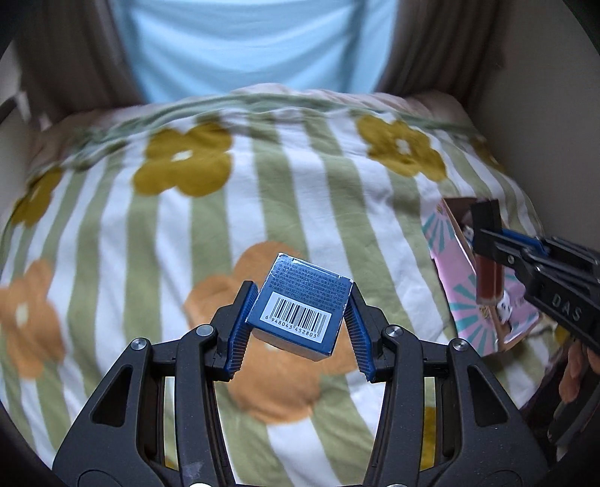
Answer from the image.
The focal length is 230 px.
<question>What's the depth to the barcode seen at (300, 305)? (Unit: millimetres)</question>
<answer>93 millimetres</answer>
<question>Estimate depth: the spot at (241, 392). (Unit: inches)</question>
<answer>10 inches</answer>
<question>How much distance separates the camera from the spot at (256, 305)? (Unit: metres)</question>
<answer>0.09 metres</answer>
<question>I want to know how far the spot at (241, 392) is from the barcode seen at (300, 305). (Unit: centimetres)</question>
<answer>27 centimetres</answer>
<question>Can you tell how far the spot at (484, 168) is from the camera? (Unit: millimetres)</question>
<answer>530 millimetres</answer>
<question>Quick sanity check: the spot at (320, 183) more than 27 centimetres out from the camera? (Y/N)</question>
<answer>Y</answer>
